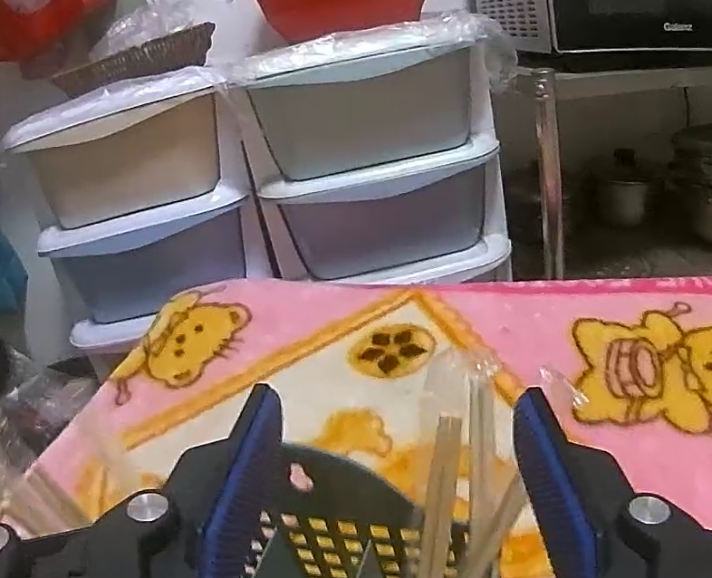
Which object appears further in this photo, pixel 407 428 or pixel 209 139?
pixel 209 139

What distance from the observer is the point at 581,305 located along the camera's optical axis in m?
0.558

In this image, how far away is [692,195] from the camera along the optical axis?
858 millimetres

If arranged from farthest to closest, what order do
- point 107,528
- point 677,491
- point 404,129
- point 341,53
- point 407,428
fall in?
point 404,129, point 341,53, point 407,428, point 677,491, point 107,528

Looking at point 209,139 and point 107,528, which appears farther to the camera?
point 209,139

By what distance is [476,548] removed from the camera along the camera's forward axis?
0.675 feet

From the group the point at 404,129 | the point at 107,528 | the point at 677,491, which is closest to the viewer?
the point at 107,528

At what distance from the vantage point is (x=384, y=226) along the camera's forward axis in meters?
0.781

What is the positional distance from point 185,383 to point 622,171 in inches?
34.77

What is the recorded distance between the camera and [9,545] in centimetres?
7.0

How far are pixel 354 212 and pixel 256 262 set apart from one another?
180mm

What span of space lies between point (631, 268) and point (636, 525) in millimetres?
903

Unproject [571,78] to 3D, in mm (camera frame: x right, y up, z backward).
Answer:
(277, 273, -646)

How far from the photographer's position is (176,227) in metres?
0.740

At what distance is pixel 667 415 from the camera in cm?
39.1

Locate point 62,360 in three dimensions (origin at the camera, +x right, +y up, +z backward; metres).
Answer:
(-0.681, -0.169, -1.153)

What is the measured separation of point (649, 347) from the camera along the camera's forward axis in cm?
47.0

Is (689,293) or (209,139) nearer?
(689,293)

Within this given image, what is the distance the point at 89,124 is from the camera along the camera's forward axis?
0.655 metres

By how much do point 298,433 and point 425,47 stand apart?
46.5 cm

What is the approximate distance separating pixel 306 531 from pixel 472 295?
0.417m

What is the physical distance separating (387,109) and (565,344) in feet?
1.225

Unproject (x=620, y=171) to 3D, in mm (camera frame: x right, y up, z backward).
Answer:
(517, 228, -988)
